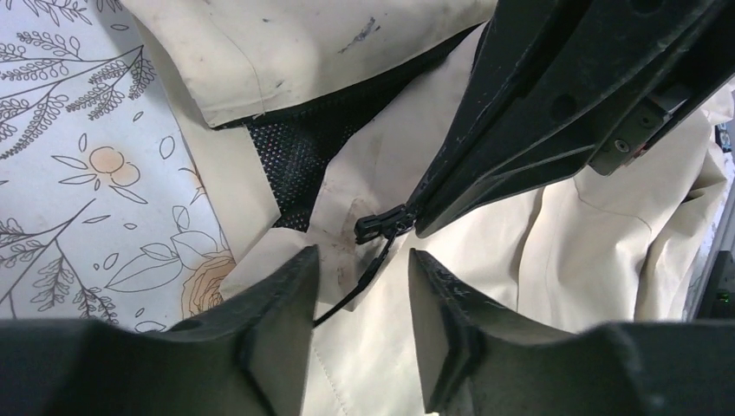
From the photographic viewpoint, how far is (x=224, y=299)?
15.2 centimetres

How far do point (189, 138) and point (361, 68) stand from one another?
0.08 metres

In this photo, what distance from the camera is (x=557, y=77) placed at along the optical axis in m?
0.11

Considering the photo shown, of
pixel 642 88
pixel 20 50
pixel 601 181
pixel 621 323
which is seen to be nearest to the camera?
pixel 621 323

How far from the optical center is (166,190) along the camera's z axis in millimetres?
148

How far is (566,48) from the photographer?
0.10 metres

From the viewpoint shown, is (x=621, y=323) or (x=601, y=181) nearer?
(x=621, y=323)

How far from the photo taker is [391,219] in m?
0.14

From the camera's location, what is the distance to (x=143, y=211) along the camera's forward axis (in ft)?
0.47

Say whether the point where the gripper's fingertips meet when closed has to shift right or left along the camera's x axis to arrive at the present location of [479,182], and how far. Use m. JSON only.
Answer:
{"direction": "right", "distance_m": 0.043}

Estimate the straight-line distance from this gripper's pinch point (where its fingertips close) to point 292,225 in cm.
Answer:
3.9

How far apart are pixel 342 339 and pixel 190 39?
0.14 m

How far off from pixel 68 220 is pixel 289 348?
100 millimetres

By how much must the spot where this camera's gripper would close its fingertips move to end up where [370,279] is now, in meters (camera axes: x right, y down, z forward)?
(0.003, 0.010, 0.011)

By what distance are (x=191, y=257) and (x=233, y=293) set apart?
0.02 meters

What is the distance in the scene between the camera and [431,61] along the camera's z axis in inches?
7.73

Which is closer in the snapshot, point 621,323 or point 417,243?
point 621,323

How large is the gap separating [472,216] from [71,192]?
0.646 ft

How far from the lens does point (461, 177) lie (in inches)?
5.44

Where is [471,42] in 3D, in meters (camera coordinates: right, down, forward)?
(0.055, -0.092, 0.201)

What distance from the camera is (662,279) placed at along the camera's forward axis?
263 millimetres

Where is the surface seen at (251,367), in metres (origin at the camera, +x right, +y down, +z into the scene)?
(-0.019, 0.025, 0.060)

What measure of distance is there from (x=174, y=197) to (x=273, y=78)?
0.06 m

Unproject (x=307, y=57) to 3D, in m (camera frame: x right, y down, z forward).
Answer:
(-0.025, -0.062, 0.149)

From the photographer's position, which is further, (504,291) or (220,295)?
(504,291)

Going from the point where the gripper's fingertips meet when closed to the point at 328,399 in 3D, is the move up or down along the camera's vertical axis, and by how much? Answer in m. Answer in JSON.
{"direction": "down", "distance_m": 0.065}

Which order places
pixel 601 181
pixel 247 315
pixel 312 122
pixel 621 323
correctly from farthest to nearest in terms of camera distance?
pixel 601 181
pixel 312 122
pixel 247 315
pixel 621 323
